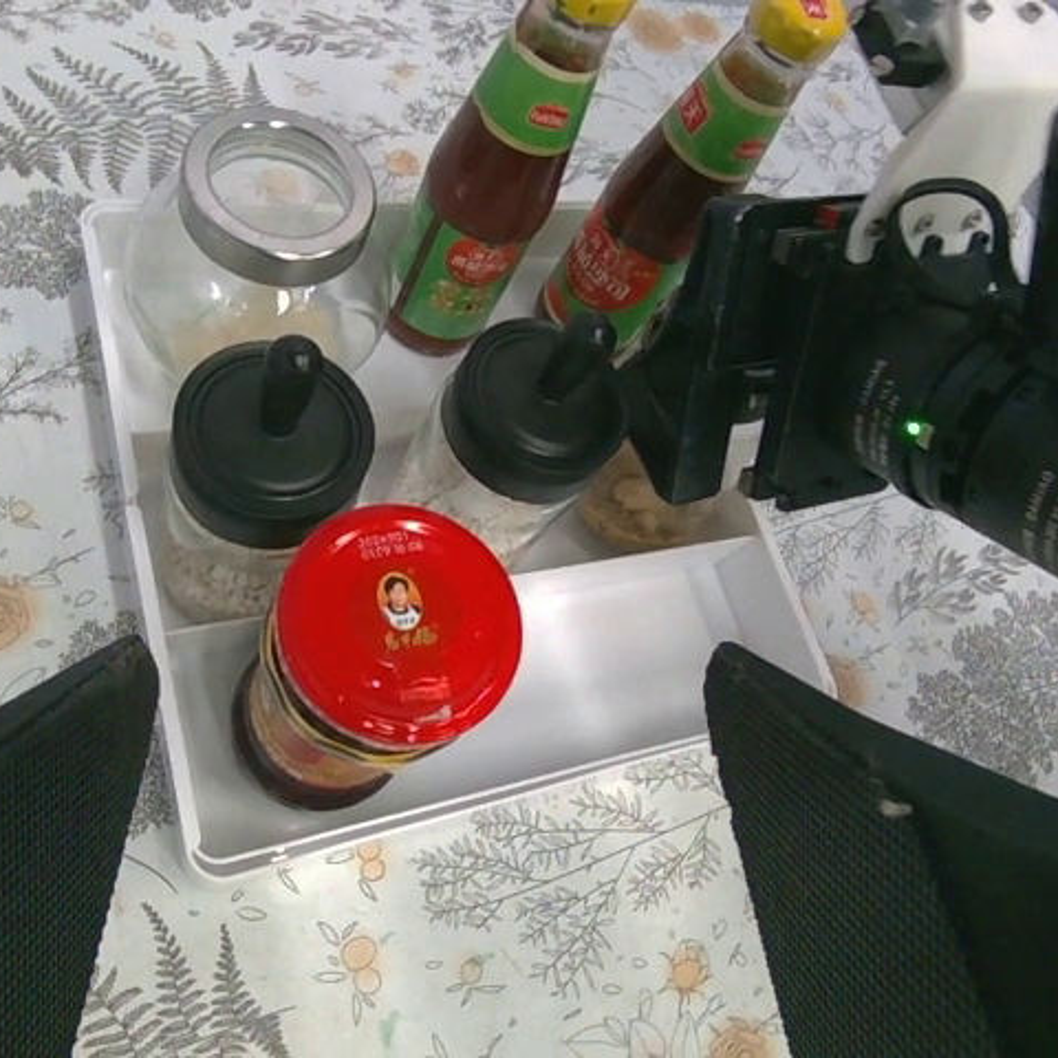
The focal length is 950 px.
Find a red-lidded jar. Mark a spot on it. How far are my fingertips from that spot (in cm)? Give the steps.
Where the fingertips would meet: pixel (433, 659), depth ~ 14.9 cm
Red-lidded jar: pixel (391, 640), depth ~ 24.1 cm
Ahead = object depth - fingertip depth = 24.1 - 14.9 = 9.2 cm
Right of the fingertips ~ -1.2 cm
Down from the fingertips ~ 0.7 cm
Straight-line distance = sqrt(ahead**2 + right**2 + down**2) = sqrt(9.2**2 + (-1.2)**2 + 0.7**2) = 9.3 cm
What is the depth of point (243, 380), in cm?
28.4
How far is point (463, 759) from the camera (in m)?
0.377
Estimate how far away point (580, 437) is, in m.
0.320
